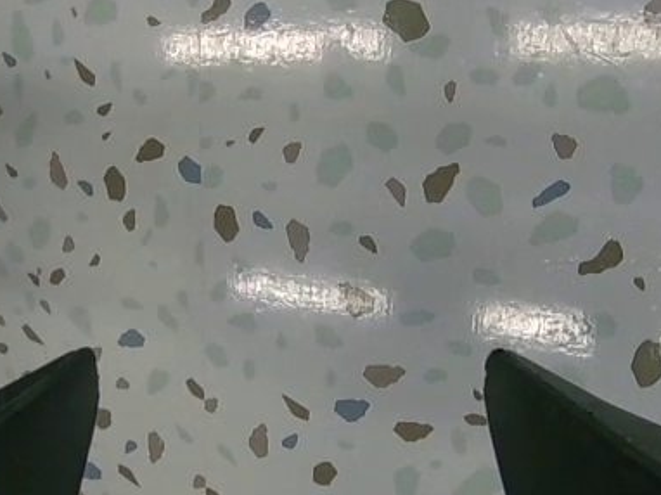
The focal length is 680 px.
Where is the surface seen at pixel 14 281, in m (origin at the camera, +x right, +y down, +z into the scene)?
(-0.196, 0.021, 0.410)

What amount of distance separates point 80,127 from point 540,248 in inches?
9.73

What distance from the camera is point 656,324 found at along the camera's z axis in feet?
0.915

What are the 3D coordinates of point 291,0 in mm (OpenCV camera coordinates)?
(-18, -111, 311)

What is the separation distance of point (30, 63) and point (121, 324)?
0.154 metres

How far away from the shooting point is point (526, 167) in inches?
11.29

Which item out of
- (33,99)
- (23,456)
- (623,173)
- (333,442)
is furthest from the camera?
(33,99)

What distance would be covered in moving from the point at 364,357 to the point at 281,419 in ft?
0.203

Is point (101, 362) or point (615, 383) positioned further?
point (101, 362)

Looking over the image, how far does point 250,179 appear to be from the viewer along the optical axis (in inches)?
13.22

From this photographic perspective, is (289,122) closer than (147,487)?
Yes

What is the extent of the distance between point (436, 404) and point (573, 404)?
0.714 ft

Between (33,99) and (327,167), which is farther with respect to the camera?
(33,99)

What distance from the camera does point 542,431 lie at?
0.115m

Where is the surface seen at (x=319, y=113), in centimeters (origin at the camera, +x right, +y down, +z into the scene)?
(-0.6, -6.1, 31.6)

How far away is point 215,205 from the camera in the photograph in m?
0.346

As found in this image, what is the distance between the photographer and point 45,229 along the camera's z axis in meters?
0.393

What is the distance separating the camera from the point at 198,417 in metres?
0.376

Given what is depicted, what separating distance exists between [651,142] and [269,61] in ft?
0.548

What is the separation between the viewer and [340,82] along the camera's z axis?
1.016 feet

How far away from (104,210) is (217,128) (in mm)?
87

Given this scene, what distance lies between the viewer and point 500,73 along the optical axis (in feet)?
0.931

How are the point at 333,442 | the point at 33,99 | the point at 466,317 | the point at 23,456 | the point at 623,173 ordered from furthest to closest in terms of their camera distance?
the point at 33,99 > the point at 333,442 > the point at 466,317 > the point at 623,173 > the point at 23,456
